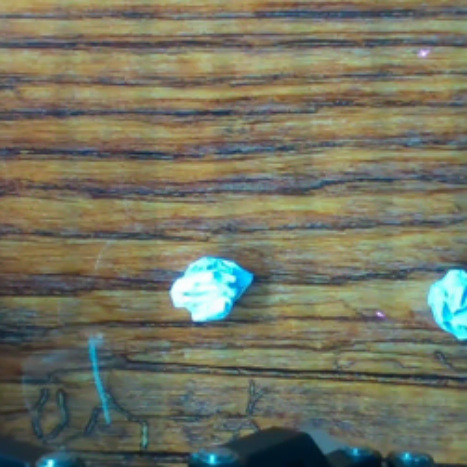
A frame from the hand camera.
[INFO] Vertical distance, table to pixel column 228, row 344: 0.0cm
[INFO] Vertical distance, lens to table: 42.1cm
